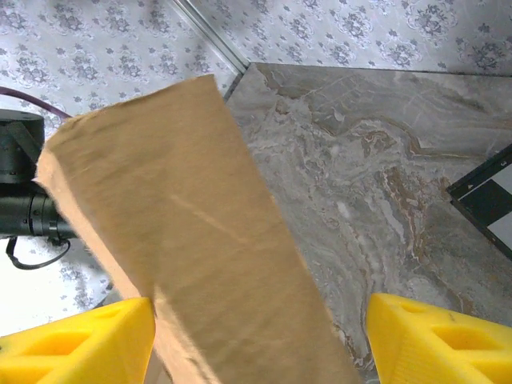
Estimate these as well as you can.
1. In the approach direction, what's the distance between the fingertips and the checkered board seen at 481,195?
approx. 23.3 centimeters
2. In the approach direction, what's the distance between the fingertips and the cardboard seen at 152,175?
approx. 1.9 centimeters
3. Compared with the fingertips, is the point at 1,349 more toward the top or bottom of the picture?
bottom
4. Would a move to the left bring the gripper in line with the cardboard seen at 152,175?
yes
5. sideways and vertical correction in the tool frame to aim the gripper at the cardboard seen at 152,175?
3.3 centimeters left, 3.6 centimeters up
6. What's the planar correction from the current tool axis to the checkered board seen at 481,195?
24.4 centimeters right, 7.5 centimeters down
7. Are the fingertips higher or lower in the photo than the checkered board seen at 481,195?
lower
